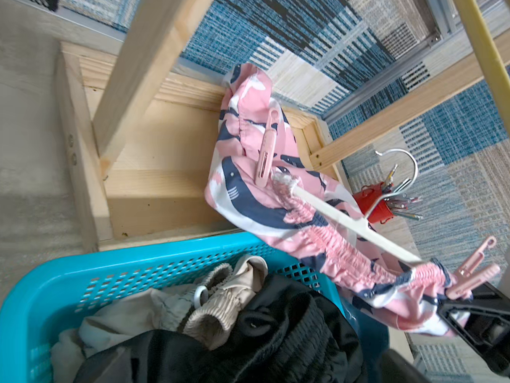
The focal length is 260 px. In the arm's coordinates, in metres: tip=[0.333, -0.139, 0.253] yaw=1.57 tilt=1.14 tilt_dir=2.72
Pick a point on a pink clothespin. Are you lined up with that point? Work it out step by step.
Pink clothespin: pixel (468, 280)
Where the gripper would land, going straight down: (130, 345)
Gap right in the picture ≈ 0.323 m
Gap up in the picture ≈ 0.062 m
Picture right, in the arm's axes = (cos(yaw), sin(yaw)) = (cos(1.57), sin(1.57)) = (0.001, 1.000)
Picture up, in the arm's axes = (-sin(yaw), cos(yaw)) = (-1.000, 0.001)
Move = gap right × picture right + gap up × picture up = 0.323 × (0.001, 1.000) + 0.062 × (-1.000, 0.001) = (-0.062, 0.323) m
Goal = tip + move = (0.333, -0.139) + (-0.062, 0.323) = (0.271, 0.184) m
Distance to move = √((-0.062)² + 0.323²) = 0.329 m
Lined up (within 0.02 m)? 0.329 ≥ 0.02, so no
